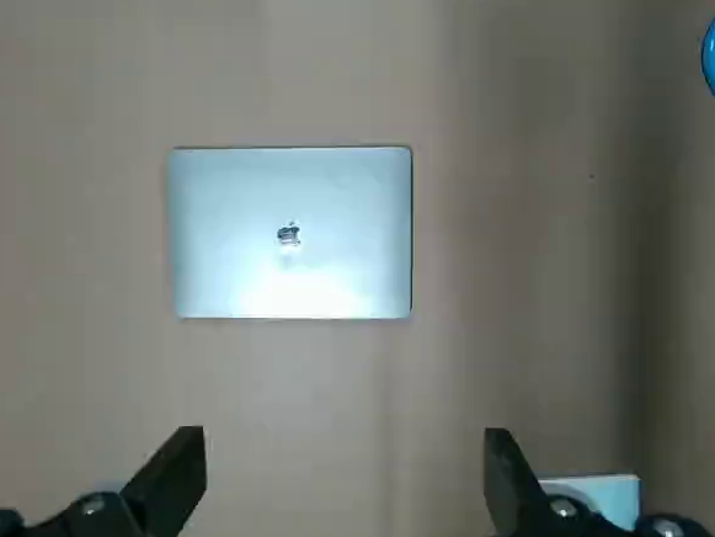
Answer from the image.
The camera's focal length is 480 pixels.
- Tell me the distance from the camera to the surface at (x=631, y=113).
- about 57.3 cm
- What distance separates the laptop at (x=289, y=232) from the surface at (x=166, y=213)?
- about 16.0 cm
- Quick one: depth of the surface at (x=548, y=181)?
- about 58.5 cm
- I want to know how far the laptop at (x=289, y=232) is from the camera.
- about 61.0 cm
- How far away from the viewer does the surface at (x=609, y=442) sit?
- about 60.4 cm
- Quick one: depth of the surface at (x=166, y=213)?
- about 61.9 cm
